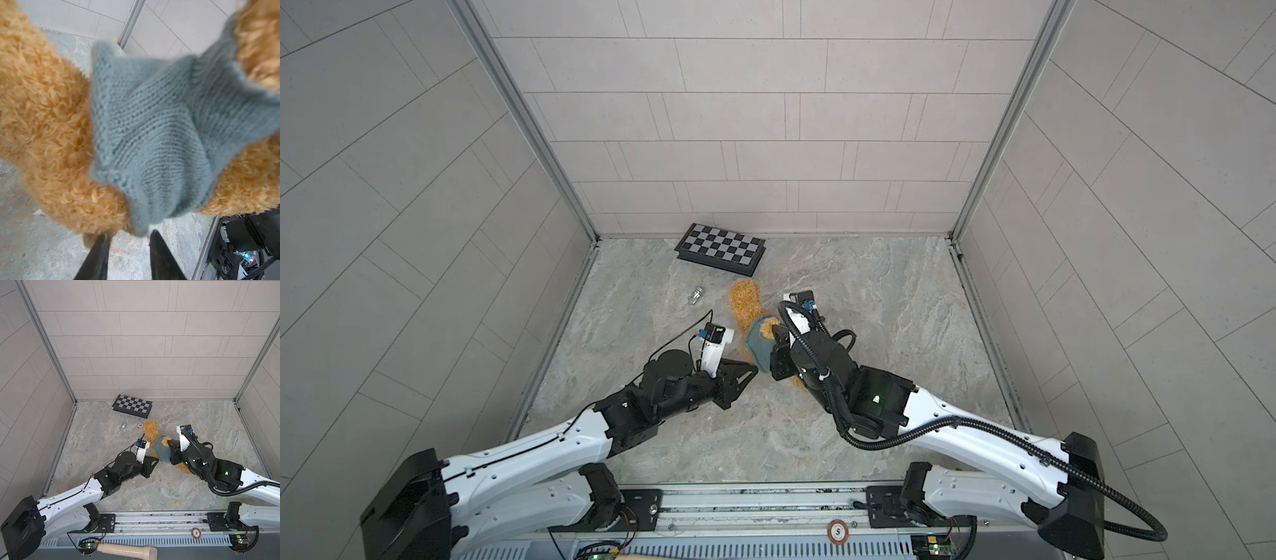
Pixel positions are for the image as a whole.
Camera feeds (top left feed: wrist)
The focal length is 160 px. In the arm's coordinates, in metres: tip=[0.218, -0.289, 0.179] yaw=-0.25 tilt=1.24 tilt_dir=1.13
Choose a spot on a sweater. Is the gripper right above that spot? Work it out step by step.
Sweater: at (155, 121)
Spot straight below the gripper: (65, 271)
Error right in the image ≈ -0.019 m, after correcting for the viewing angle (in raw pixels, the point is right of the landing spot)
Error up in the image ≈ 0.027 m
Image right, in the arm's axes = (cos(yaw), sin(yaw)) = (cos(-0.25), sin(-0.25)) = (0.969, -0.247)
Image up, in the arm's axes = (-sin(yaw), cos(yaw)) = (0.247, 0.969)
Move = error right × image right + error up × image up = -0.019 × (0.969, -0.247) + 0.027 × (0.247, 0.969) = (-0.012, 0.031) m
Target = tip + move = (0.218, -0.289) + (-0.012, 0.031) = (0.206, -0.258) m
Distance to move = √((-0.012)² + 0.031²) = 0.033 m
Lined up (within 0.02 m)? 0.033 ≥ 0.02, so no
